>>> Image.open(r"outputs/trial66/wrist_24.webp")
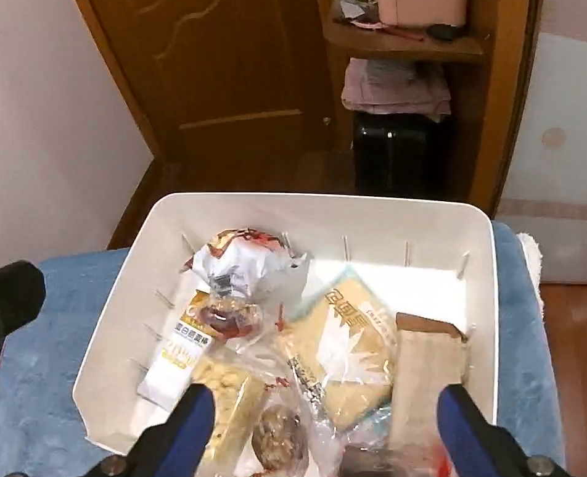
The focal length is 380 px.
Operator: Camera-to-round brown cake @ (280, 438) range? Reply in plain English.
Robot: The camera sees the round brown cake @ (280, 438) at a depth of 9.9 in.
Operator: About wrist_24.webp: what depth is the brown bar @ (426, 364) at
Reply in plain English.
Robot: The camera sees the brown bar @ (426, 364) at a depth of 10.1 in.
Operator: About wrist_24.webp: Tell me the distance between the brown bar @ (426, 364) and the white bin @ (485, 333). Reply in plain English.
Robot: The brown bar @ (426, 364) and the white bin @ (485, 333) are 2.0 in apart.
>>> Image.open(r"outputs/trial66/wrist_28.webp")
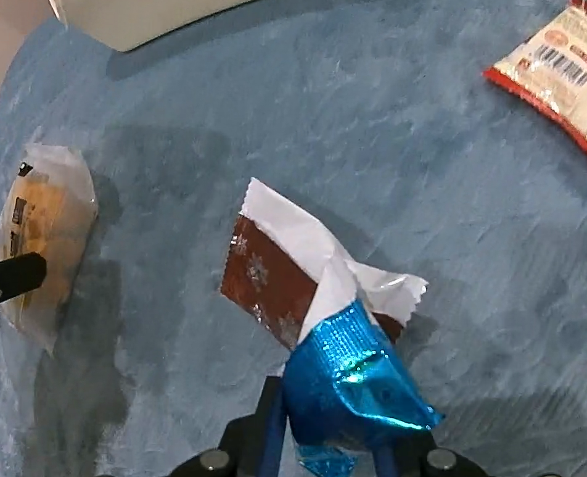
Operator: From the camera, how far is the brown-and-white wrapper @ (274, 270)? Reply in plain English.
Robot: From the viewpoint of this photo, the brown-and-white wrapper @ (274, 270) is 4.7 in away.
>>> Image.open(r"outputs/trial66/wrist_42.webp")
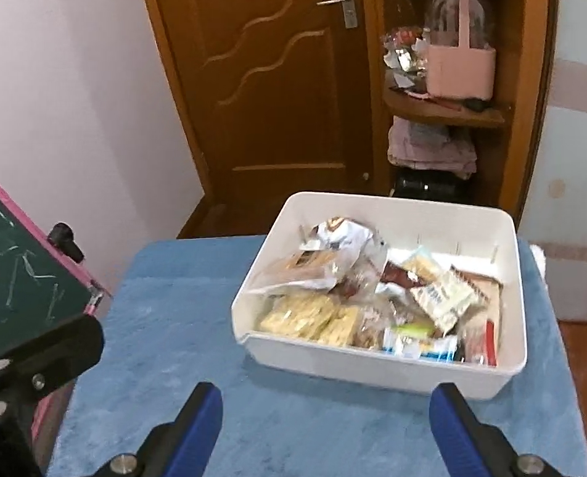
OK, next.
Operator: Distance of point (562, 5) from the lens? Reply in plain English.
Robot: In camera coordinates, point (562, 5) has a depth of 19.2 in.
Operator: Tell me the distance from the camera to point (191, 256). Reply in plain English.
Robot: From the lens, point (191, 256) is about 23.7 in away.
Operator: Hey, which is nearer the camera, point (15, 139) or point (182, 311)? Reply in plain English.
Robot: Of point (15, 139) and point (182, 311), the camera is closer to point (182, 311).
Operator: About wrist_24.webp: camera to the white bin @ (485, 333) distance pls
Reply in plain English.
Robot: From where the picture was taken, the white bin @ (485, 333) is about 9.2 in away.
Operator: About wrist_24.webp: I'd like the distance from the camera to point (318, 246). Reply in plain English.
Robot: Point (318, 246) lies at roughly 14.1 in from the camera.
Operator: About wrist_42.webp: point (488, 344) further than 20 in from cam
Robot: No.
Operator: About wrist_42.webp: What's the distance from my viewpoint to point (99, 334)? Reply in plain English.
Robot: The depth at point (99, 334) is 4.4 in.
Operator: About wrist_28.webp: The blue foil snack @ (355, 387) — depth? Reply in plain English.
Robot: The picture puts the blue foil snack @ (355, 387) at a depth of 3.1 in.
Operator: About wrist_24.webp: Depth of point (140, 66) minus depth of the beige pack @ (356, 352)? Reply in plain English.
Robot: The additional distance from the camera to point (140, 66), beyond the beige pack @ (356, 352), is 39.1 in.
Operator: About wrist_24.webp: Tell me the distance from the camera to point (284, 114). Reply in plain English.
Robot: The range from the camera to point (284, 114) is 54.7 in.
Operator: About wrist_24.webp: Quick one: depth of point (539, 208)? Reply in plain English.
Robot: The picture puts point (539, 208) at a depth of 29.1 in.
